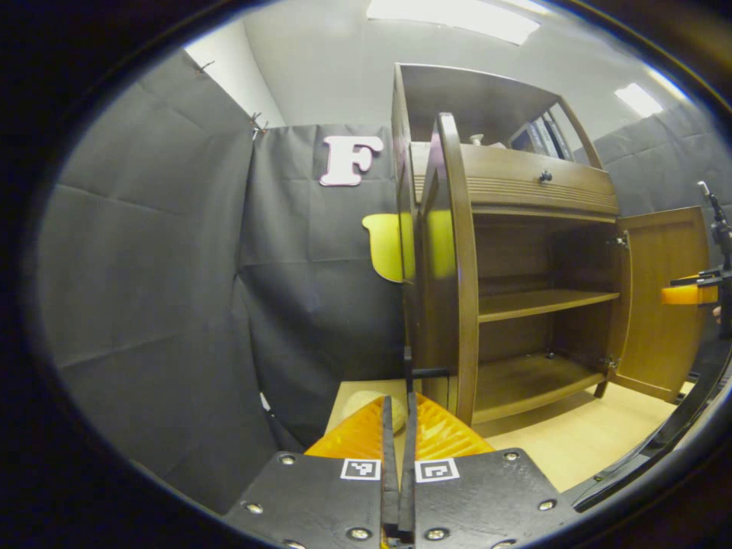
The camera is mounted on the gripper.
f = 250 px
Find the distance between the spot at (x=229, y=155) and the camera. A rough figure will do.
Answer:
Looks like 87 centimeters.
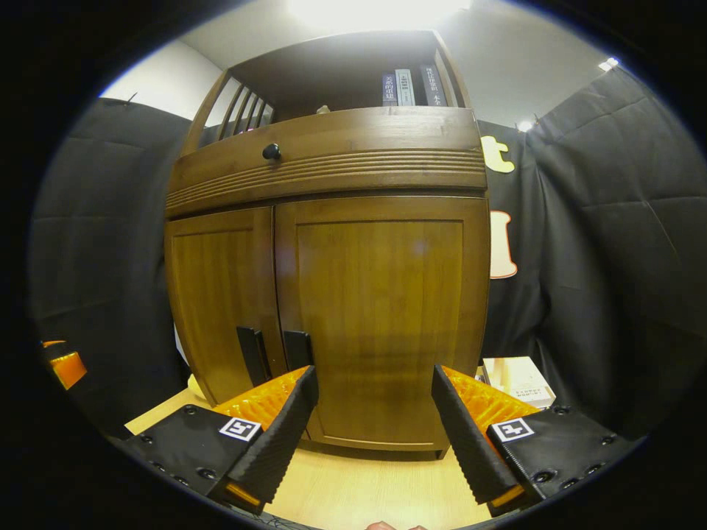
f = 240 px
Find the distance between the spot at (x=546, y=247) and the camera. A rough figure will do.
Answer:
Looks like 77 centimeters.
